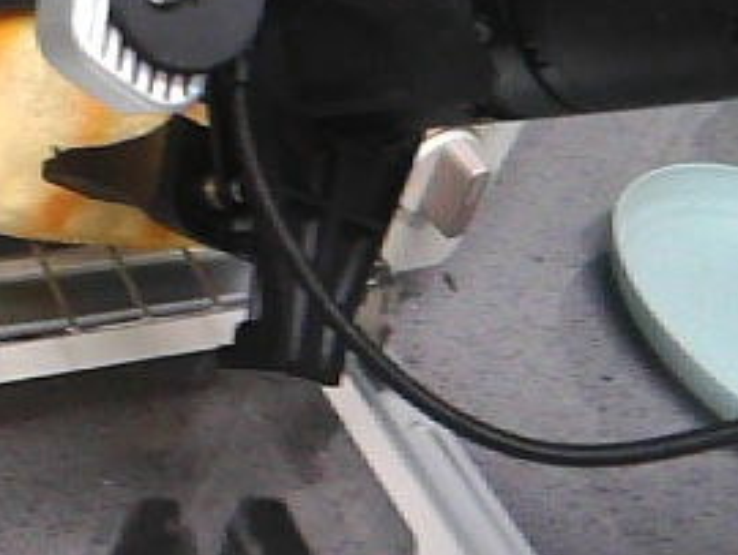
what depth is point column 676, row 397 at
0.529 meters

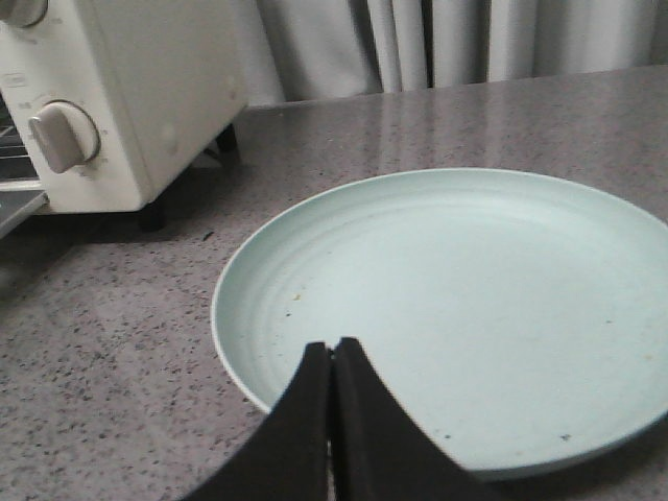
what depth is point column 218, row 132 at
0.406 meters

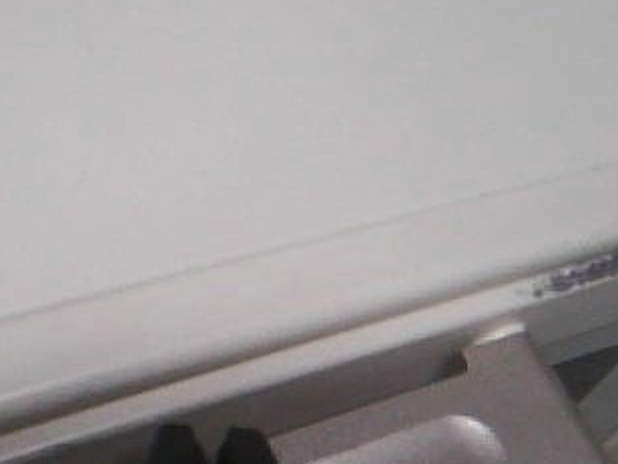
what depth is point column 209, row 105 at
0.147 meters

